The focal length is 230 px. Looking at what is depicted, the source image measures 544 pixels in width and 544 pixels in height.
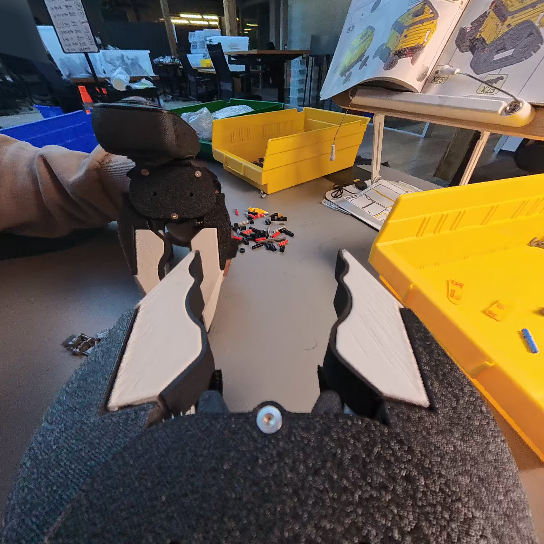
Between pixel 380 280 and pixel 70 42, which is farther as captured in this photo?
pixel 70 42

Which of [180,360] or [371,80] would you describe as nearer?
[180,360]

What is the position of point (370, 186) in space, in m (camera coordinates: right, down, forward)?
(0.198, -0.172, 0.457)

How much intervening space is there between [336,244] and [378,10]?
0.31 metres

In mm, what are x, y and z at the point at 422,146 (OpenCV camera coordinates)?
(1981, -1660, 3014)

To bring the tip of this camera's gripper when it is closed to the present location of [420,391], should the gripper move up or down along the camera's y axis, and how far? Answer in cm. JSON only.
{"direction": "down", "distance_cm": 4.7}

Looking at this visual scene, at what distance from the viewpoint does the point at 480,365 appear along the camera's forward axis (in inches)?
6.29

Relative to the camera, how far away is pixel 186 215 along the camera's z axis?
0.21 metres

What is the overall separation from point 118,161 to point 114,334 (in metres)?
0.25

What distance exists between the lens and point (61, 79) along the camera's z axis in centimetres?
212.2

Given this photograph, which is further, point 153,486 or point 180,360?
point 180,360

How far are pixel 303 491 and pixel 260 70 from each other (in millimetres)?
5087

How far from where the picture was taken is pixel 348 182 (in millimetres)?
503

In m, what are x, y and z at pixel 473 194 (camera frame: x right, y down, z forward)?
(0.215, -0.083, 0.243)

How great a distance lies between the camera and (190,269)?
0.11m

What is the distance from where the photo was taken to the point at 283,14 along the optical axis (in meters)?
4.97

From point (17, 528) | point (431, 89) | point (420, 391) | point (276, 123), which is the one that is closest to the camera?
point (17, 528)

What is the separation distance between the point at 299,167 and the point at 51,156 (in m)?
0.38

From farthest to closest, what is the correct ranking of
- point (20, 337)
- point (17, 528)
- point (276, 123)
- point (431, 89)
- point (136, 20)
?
1. point (136, 20)
2. point (276, 123)
3. point (431, 89)
4. point (20, 337)
5. point (17, 528)

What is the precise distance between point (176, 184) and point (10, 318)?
0.24 m

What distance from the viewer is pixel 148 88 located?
2.09 meters

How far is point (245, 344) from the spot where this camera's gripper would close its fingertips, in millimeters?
110

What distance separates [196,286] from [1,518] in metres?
0.20

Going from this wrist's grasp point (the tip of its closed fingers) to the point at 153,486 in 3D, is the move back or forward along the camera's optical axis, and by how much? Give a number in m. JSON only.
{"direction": "back", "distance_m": 0.111}

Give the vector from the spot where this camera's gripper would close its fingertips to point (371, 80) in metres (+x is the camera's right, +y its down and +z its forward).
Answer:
(0.126, -0.229, 0.137)

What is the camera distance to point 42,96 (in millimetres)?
2889

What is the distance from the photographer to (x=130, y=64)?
2172mm
